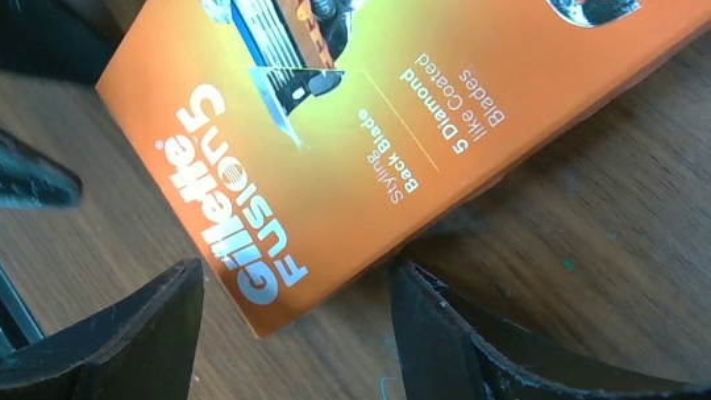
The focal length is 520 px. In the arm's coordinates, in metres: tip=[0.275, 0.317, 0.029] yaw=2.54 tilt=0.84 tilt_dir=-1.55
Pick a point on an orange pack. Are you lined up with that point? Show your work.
Orange pack: at (344, 54)
Spot straight below the gripper: (295, 269)
Error right in the picture ~ 0.018 m
Error up in the picture ~ 0.058 m
Picture right, in the arm's axes = (cos(yaw), sin(yaw)) = (cos(2.54), sin(2.54)) = (-0.824, 0.566)
Picture up, in the arm's axes = (-sin(yaw), cos(yaw)) = (-0.566, -0.824)
Move = error right * picture right + error up * picture up = 0.018 * (-0.824, 0.566) + 0.058 * (-0.566, -0.824) = (-0.048, -0.038) m
Goal = tip + move = (0.275, 0.317) + (-0.048, -0.038) = (0.227, 0.279) m
Distance to move = sqrt((-0.048)**2 + (-0.038)**2) = 0.061 m
Lined up (within 0.02 m)? 0.061 >= 0.02, so no
